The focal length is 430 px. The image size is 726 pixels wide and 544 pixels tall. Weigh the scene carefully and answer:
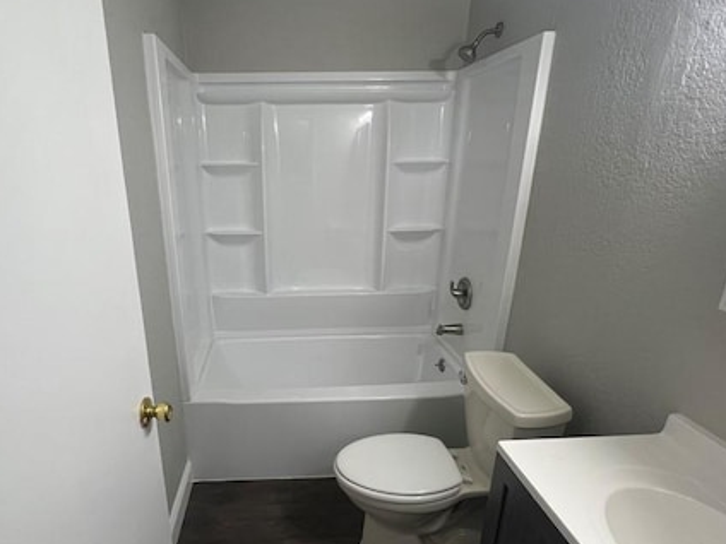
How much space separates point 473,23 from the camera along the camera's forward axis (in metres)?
2.37

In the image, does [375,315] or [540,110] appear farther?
[375,315]

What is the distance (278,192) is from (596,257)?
5.43 feet

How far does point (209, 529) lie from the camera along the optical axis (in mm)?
1629

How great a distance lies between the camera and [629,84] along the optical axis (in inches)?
53.6

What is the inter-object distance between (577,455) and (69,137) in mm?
1220

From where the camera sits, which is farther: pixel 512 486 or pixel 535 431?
pixel 535 431

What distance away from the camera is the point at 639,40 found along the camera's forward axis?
4.39ft

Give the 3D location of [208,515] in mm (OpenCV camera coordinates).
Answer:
(-678, 1063, 1698)

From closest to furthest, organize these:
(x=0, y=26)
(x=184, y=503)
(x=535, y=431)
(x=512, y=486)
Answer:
(x=0, y=26), (x=512, y=486), (x=535, y=431), (x=184, y=503)

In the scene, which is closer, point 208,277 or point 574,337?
point 574,337

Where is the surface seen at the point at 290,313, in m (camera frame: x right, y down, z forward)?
(-0.48, 0.27, 2.67)

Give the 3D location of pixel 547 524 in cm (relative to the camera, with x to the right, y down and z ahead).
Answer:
(37, 53, 93)

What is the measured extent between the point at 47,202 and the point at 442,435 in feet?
6.38

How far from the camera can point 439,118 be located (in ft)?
8.48

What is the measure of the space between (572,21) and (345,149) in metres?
1.23

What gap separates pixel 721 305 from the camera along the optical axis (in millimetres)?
1055

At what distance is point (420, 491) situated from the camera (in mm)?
1382

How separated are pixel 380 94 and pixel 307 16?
0.53 m

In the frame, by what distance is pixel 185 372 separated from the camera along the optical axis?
1.82m

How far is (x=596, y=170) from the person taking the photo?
1.47 meters

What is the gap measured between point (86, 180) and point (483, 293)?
1.83 metres

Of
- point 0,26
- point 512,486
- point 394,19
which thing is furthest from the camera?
point 394,19
